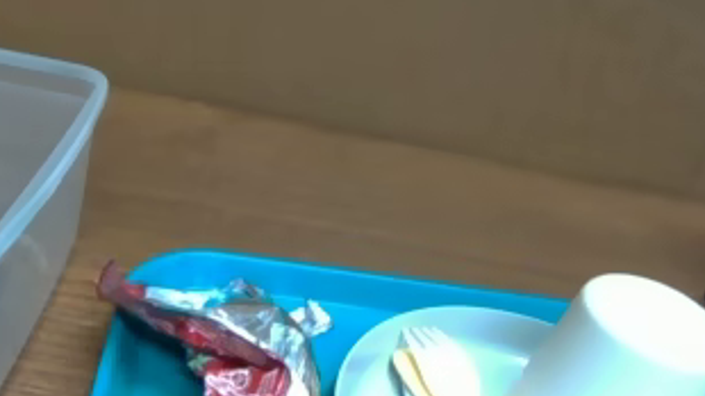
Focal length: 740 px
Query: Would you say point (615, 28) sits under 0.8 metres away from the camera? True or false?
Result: true
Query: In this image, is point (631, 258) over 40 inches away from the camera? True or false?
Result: false
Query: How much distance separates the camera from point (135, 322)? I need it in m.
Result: 0.331
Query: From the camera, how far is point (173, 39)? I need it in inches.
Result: 22.9
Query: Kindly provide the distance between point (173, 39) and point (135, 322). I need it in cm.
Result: 31.5
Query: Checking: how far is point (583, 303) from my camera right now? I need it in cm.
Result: 30.7
